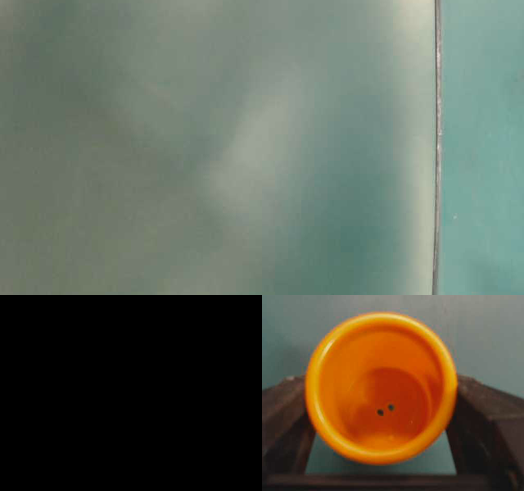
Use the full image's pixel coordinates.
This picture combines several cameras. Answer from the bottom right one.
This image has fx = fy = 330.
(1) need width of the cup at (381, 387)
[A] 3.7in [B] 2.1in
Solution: [B]
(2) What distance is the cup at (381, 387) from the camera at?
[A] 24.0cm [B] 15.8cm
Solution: [B]
